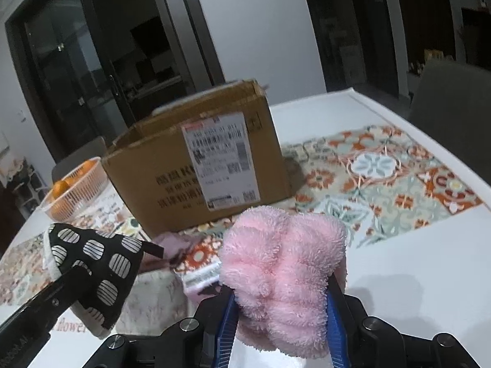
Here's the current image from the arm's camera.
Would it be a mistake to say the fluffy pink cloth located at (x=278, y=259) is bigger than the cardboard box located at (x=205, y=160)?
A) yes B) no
A)

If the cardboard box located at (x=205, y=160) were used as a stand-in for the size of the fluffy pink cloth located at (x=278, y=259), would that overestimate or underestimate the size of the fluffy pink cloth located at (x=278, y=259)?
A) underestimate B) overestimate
B)

